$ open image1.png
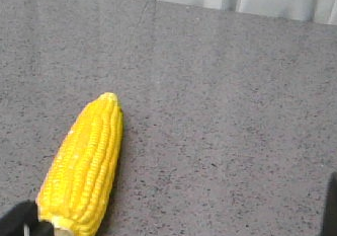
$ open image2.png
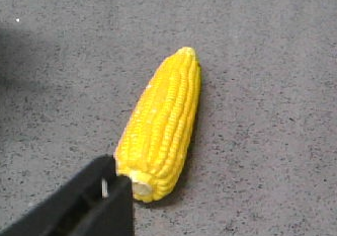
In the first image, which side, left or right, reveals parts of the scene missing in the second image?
right
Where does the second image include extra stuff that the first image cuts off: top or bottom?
bottom
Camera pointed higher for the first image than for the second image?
yes
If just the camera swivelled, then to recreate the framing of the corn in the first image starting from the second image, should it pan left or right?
right
